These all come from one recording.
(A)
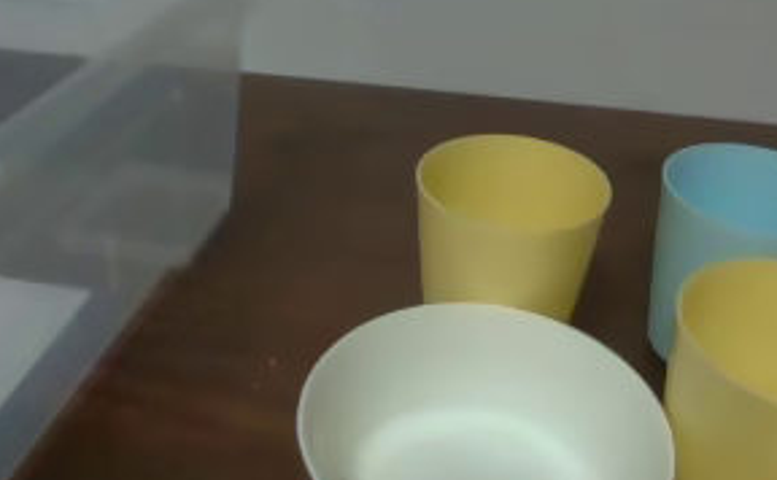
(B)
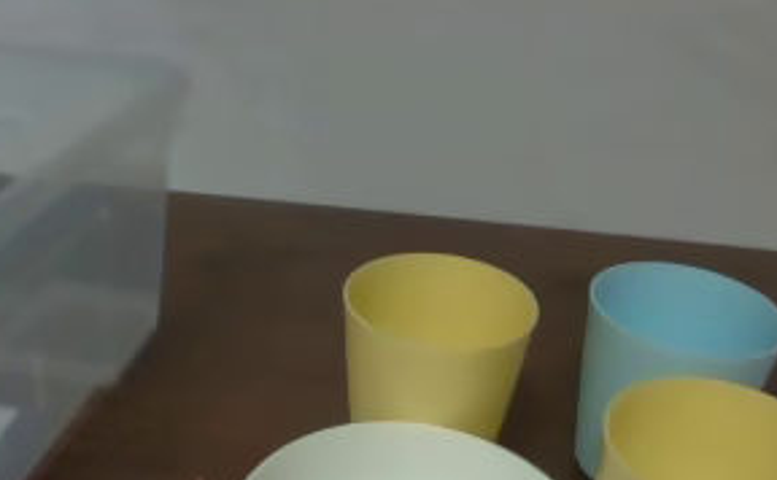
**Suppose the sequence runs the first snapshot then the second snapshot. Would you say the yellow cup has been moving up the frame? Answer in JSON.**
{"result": "no"}

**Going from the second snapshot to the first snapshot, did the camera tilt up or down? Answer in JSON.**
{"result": "down"}

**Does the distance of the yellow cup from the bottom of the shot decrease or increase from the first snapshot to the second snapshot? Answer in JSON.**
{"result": "decrease"}

